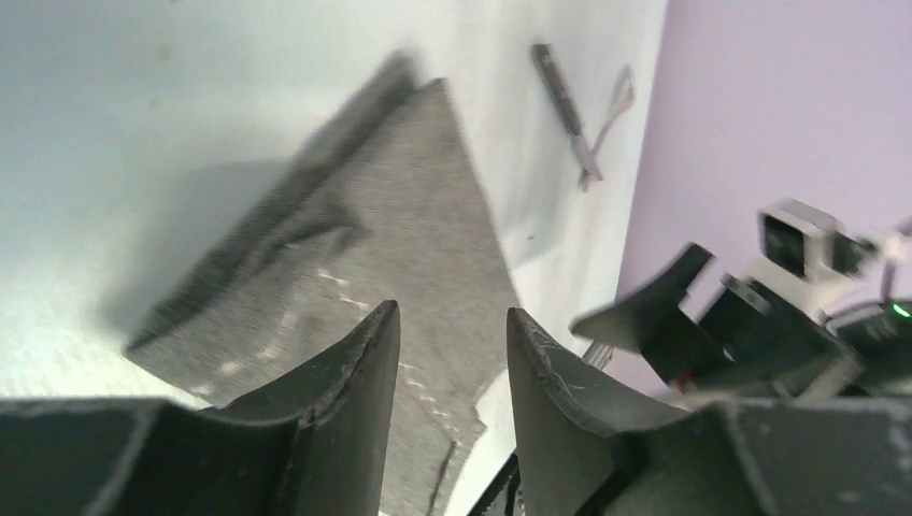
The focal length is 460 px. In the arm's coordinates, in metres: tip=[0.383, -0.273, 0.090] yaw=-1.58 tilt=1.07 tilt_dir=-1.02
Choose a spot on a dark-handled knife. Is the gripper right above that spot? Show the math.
Dark-handled knife: at (561, 99)
Going straight down, the gripper lands at: (323, 273)
Offset right in the image ≈ 0.259 m
Offset up in the image ≈ 0.051 m
Image right, in the arm's axes = (cos(yaw), sin(yaw)) = (cos(-1.58), sin(-1.58)) = (-0.009, -1.000)
Image up, in the arm's axes = (-sin(yaw), cos(yaw)) = (1.000, -0.009)
Move = offset right × image right + offset up × image up = 0.259 × (-0.009, -1.000) + 0.051 × (1.000, -0.009) = (0.049, -0.259) m
Target = tip + move = (0.383, -0.273) + (0.049, -0.259) = (0.432, -0.532) m
Distance to move = √(0.049² + (-0.259)²) = 0.264 m
Lined up (within 0.02 m)? 0.264 ≥ 0.02, so no
